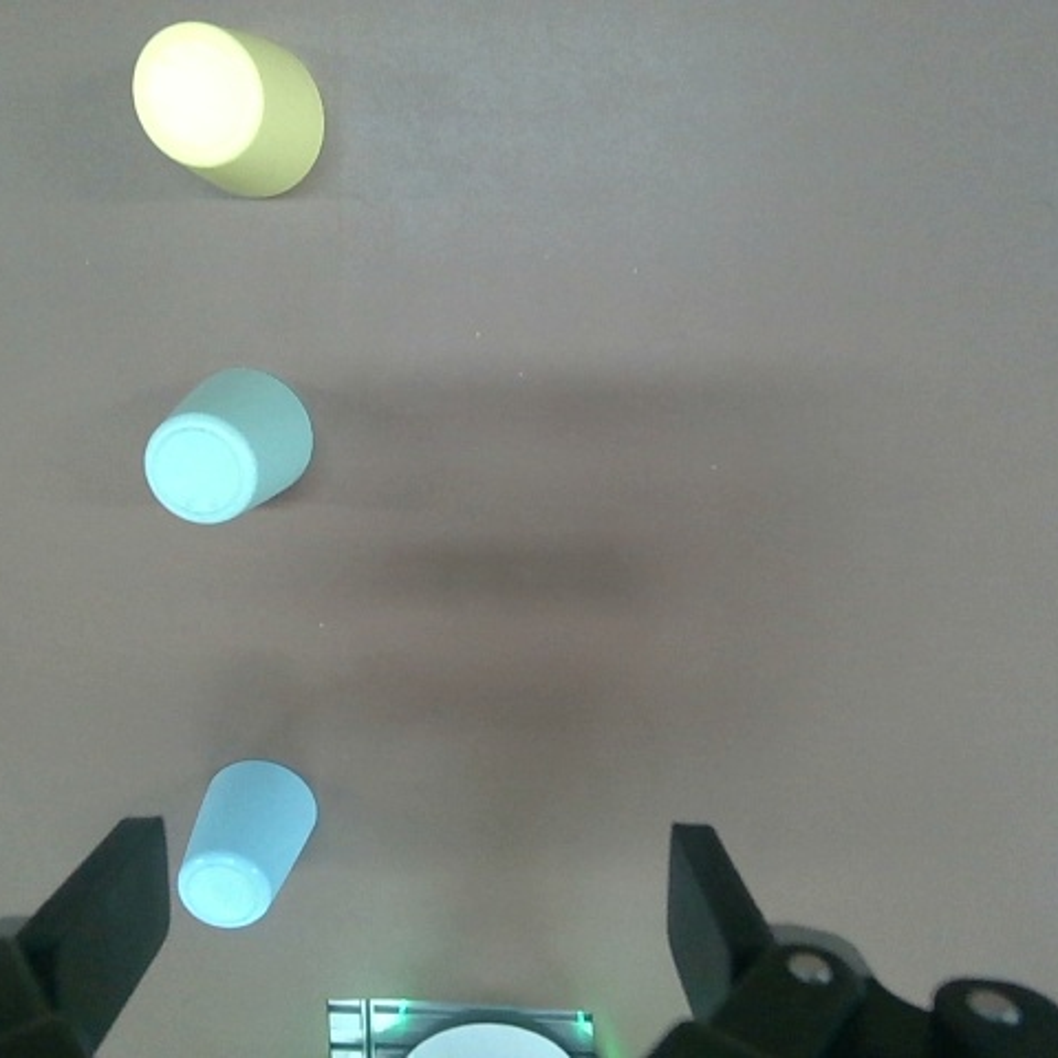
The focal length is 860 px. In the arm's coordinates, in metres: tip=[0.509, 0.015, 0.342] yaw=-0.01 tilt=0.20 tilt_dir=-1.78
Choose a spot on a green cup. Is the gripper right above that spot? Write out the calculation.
Green cup: at (225, 439)
Going straight down, the gripper lands at: (481, 452)
Offset right in the picture ≈ -0.119 m
Offset up in the picture ≈ 0.027 m
Picture right, in the arm's axes = (cos(yaw), sin(yaw)) = (cos(-0.01), sin(-0.01)) = (1.000, -0.010)
Picture up, in the arm's axes = (-sin(yaw), cos(yaw)) = (0.010, 1.000)
Move = offset right × picture right + offset up × picture up = -0.119 × (1.000, -0.010) + 0.027 × (0.010, 1.000) = (-0.119, 0.028) m
Target = tip + move = (0.509, 0.015) + (-0.119, 0.028) = (0.390, 0.043) m
Length of the move = √((-0.119)² + 0.028²) = 0.122 m
Lined up (within 0.02 m)? 0.122 ≥ 0.02, so no
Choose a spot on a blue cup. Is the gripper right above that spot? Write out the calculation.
Blue cup: at (250, 843)
Going straight down, the gripper lands at: (481, 452)
Offset right in the picture ≈ -0.139 m
Offset up in the picture ≈ -0.221 m
Picture right, in the arm's axes = (cos(yaw), sin(yaw)) = (cos(-0.01), sin(-0.01)) = (1.000, -0.010)
Picture up, in the arm's axes = (-sin(yaw), cos(yaw)) = (0.010, 1.000)
Move = offset right × picture right + offset up × picture up = -0.139 × (1.000, -0.010) + (-0.221) × (0.010, 1.000) = (-0.141, -0.220) m
Target = tip + move = (0.509, 0.015) + (-0.141, -0.220) = (0.368, -0.205) m
Length of the move = √((-0.141)² + (-0.220)²) = 0.261 m
Lined up (within 0.02 m)? 0.261 ≥ 0.02, so no
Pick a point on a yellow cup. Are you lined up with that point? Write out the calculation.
Yellow cup: at (225, 106)
Going straight down, the gripper lands at: (481, 452)
Offset right in the picture ≈ -0.105 m
Offset up in the picture ≈ 0.172 m
Picture right, in the arm's axes = (cos(yaw), sin(yaw)) = (cos(-0.01), sin(-0.01)) = (1.000, -0.010)
Picture up, in the arm's axes = (-sin(yaw), cos(yaw)) = (0.010, 1.000)
Move = offset right × picture right + offset up × picture up = -0.105 × (1.000, -0.010) + 0.172 × (0.010, 1.000) = (-0.103, 0.173) m
Target = tip + move = (0.509, 0.015) + (-0.103, 0.173) = (0.406, 0.188) m
Length of the move = √((-0.103)² + 0.173²) = 0.201 m
Lined up (within 0.02 m)? 0.201 ≥ 0.02, so no
